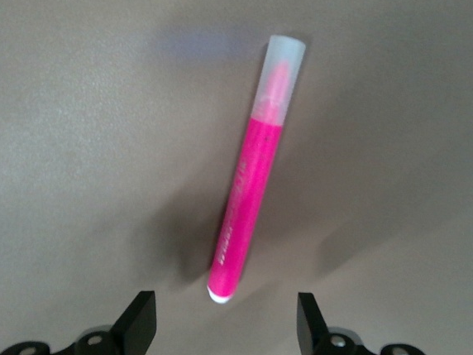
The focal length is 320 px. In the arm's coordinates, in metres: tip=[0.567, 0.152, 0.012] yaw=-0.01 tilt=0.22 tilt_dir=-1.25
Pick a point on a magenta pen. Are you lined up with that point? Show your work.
Magenta pen: at (285, 51)
Going straight down, the gripper lands at: (228, 295)
Offset right in the picture: about 0.028 m
Offset up in the picture: about 0.121 m
Picture right, in the arm's axes = (cos(yaw), sin(yaw)) = (cos(-0.01), sin(-0.01)) = (1.000, -0.010)
Picture up, in the arm's axes = (-sin(yaw), cos(yaw)) = (0.010, 1.000)
Move = offset right * picture right + offset up * picture up = 0.028 * (1.000, -0.010) + 0.121 * (0.010, 1.000) = (0.029, 0.121) m
Goal = tip + move = (0.567, 0.152) + (0.029, 0.121) = (0.596, 0.273) m
Length of the move = sqrt(0.029^2 + 0.121^2) = 0.124 m
Lined up (within 0.02 m)? 0.124 >= 0.02, so no
